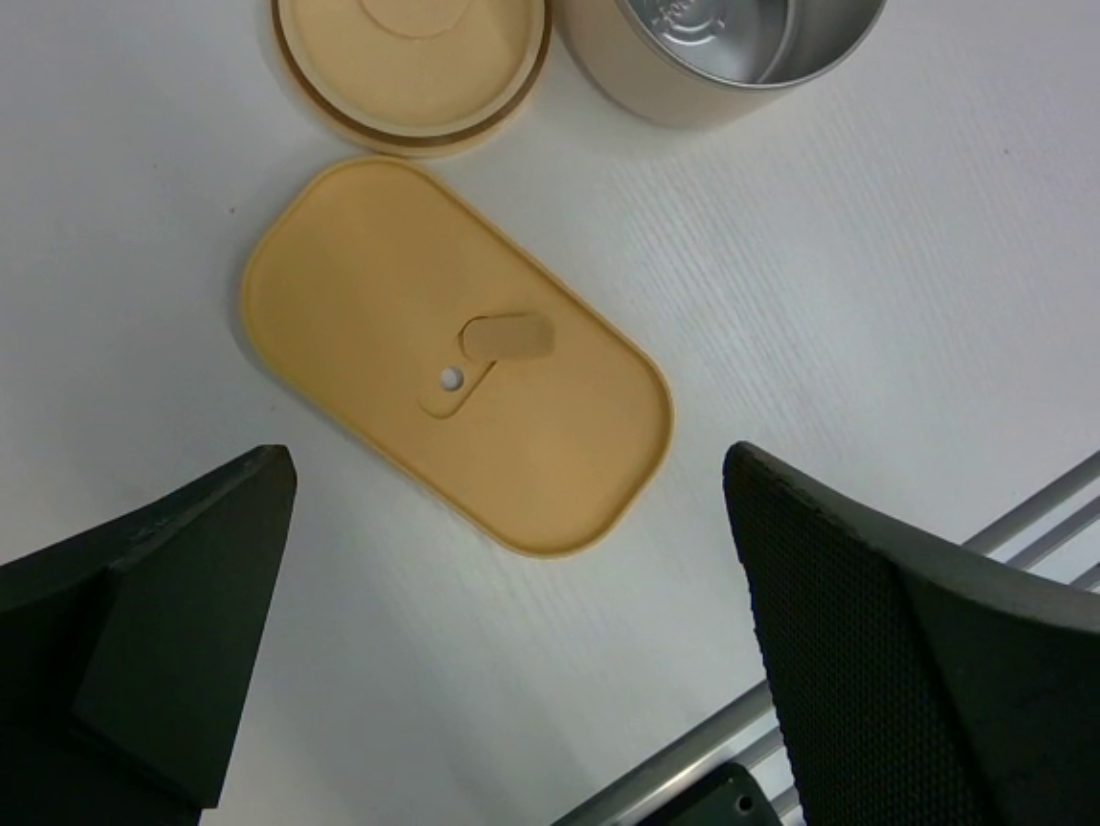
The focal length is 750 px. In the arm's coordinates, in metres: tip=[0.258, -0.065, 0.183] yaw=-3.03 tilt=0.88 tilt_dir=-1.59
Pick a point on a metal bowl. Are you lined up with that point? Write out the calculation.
Metal bowl: pixel (702, 10)
Spot straight below the gripper: (445, 412)
Offset right in the image ≈ 0.113 m
Offset up in the image ≈ 0.173 m
Image right, in the arm's axes = (cos(yaw), sin(yaw)) = (cos(-3.03), sin(-3.03)) = (-0.994, -0.111)
Image up, in the arm's axes = (-sin(yaw), cos(yaw)) = (0.111, -0.994)
Move = offset right · image right + offset up · image up = 0.113 · (-0.994, -0.111) + 0.173 · (0.111, -0.994) = (-0.093, -0.185) m
New position = tip + move = (0.258, -0.065) + (-0.093, -0.185) = (0.165, -0.250) m
Distance to move = √((-0.093)² + (-0.185)²) = 0.207 m
Lined up (within 0.02 m)? 0.207 ≥ 0.02, so no
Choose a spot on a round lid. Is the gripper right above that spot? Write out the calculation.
Round lid: pixel (412, 10)
Spot straight below the gripper: (445, 412)
Offset right in the image ≈ -0.012 m
Offset up in the image ≈ 0.161 m
Image right, in the arm's axes = (cos(yaw), sin(yaw)) = (cos(-3.03), sin(-3.03)) = (-0.994, -0.111)
Image up, in the arm's axes = (-sin(yaw), cos(yaw)) = (0.111, -0.994)
Move = offset right · image right + offset up · image up = -0.012 · (-0.994, -0.111) + 0.161 · (0.111, -0.994) = (0.030, -0.159) m
New position = tip + move = (0.258, -0.065) + (0.030, -0.159) = (0.288, -0.224) m
Distance to move = √(0.030² + (-0.159)²) = 0.162 m
Lined up (within 0.02 m)? 0.162 ≥ 0.02, so no
